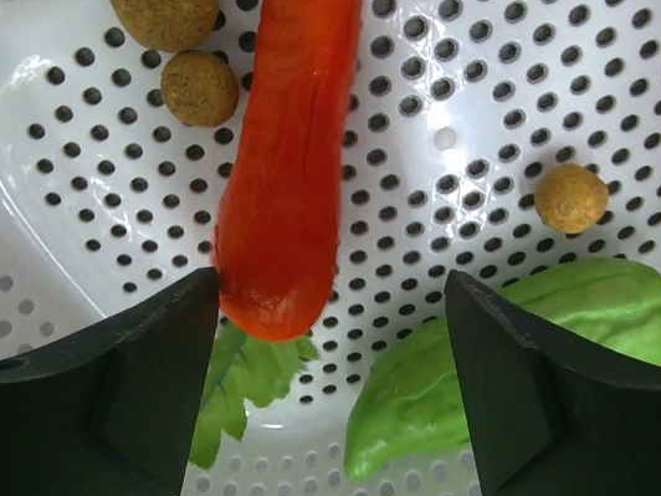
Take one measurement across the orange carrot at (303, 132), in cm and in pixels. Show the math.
Real size ≈ 2.9 cm
Edge pixels: (242, 126), (343, 136)
Apparent size = √((343 − 242)² + (136 − 126)²) = 101 px
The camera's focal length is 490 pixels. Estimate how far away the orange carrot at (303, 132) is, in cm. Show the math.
Distance = focal length × real size / apparent size = 490 × 2.9 / 101 = 14.1 cm
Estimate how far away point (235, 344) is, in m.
0.17
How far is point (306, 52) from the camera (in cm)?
12.8
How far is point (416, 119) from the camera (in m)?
0.17
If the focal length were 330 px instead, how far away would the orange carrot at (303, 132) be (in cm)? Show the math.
Distance = focal length × real size / apparent size = 330 × 2.9 / 101 = 9.5 cm
